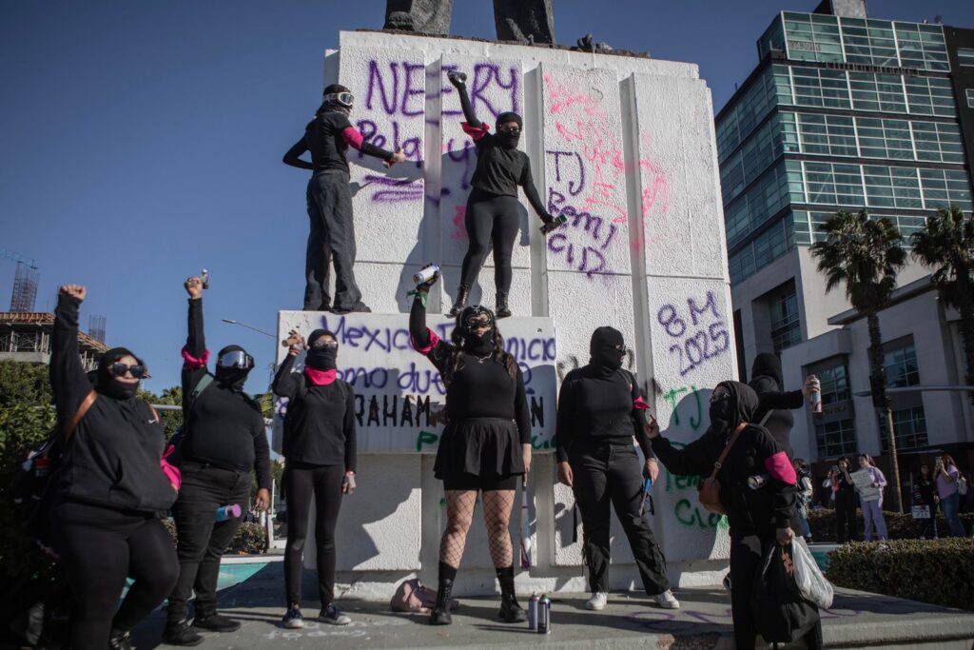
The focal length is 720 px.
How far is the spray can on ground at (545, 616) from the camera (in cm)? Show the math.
Endpoints: (544, 594), (544, 634)
Real size: about 23.9 cm
Size in pixels = 634 - 594 = 40 px
Depth = focal length * real size / size in pixels = 720 * 23.9 / 40 = 430.2 cm
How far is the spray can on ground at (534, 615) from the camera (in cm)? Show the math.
Endpoints: (534, 593), (533, 631)
Real size: about 23.3 cm
Size in pixels = sqrt((534 - 533)^2 + (631 - 593)^2) = 38 px
Depth = focal length * real size / size in pixels = 720 * 23.3 / 38 = 441.5 cm
